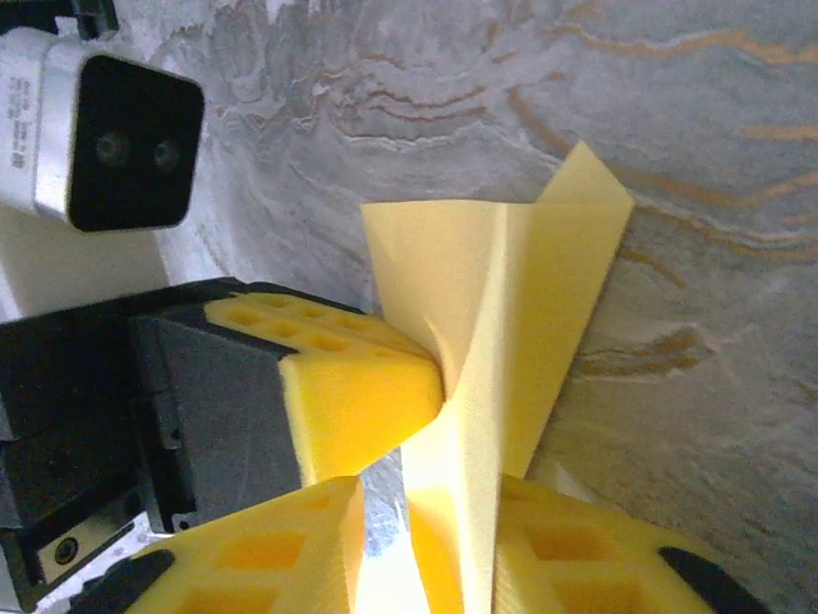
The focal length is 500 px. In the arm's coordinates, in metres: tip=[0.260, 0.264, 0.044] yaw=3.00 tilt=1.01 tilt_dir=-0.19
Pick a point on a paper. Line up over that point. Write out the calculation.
Paper: at (511, 320)
Spot straight below the gripper: (518, 446)
Error right in the image ~ -0.004 m
Error up in the image ~ 0.028 m
Image right, in the arm's axes = (cos(yaw), sin(yaw)) = (cos(3.00), sin(3.00)) = (-0.990, 0.141)
Image up, in the arm's axes = (-sin(yaw), cos(yaw)) = (-0.141, -0.990)
Move = error right * image right + error up * image up = -0.004 * (-0.990, 0.141) + 0.028 * (-0.141, -0.990) = (0.000, -0.028) m
Target = tip + move = (0.260, 0.264) + (0.000, -0.028) = (0.260, 0.236) m
Length of the move = sqrt(0.000**2 + (-0.028)**2) = 0.028 m
Lined up already (within 0.02 m)? 0.028 >= 0.02, so no
